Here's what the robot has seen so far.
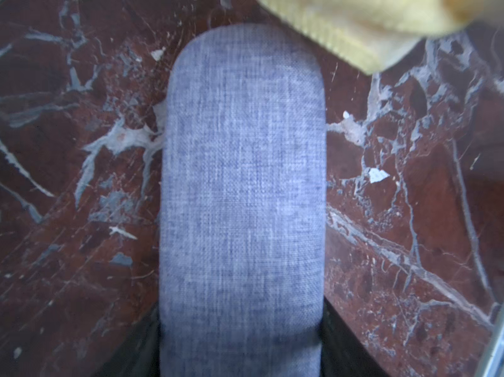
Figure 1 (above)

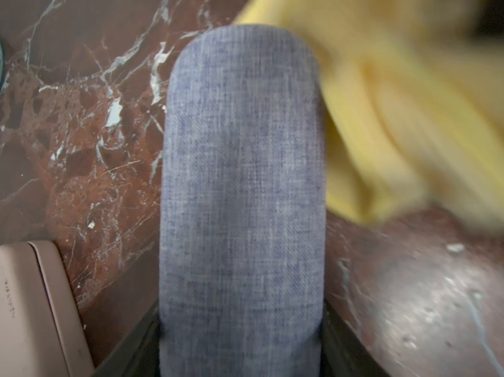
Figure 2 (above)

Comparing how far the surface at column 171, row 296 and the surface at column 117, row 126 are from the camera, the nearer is the surface at column 171, row 296.
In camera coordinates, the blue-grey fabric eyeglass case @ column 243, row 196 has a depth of 69 millimetres.
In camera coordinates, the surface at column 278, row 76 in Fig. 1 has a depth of 72 millimetres.
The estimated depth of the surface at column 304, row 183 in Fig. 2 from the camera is 73 millimetres.
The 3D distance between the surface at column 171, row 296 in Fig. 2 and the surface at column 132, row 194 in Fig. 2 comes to 92 millimetres.
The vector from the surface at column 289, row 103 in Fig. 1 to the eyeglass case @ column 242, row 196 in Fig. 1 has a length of 34 millimetres.
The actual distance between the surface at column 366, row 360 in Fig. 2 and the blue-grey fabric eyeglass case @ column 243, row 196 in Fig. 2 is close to 58 millimetres.
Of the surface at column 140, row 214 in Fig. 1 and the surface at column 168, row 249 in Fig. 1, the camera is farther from the surface at column 140, row 214 in Fig. 1.
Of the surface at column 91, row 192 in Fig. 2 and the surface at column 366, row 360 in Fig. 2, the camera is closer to the surface at column 366, row 360 in Fig. 2.
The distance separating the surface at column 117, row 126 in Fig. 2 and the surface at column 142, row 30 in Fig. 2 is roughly 70 millimetres.
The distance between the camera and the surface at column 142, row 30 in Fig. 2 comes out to 153 millimetres.
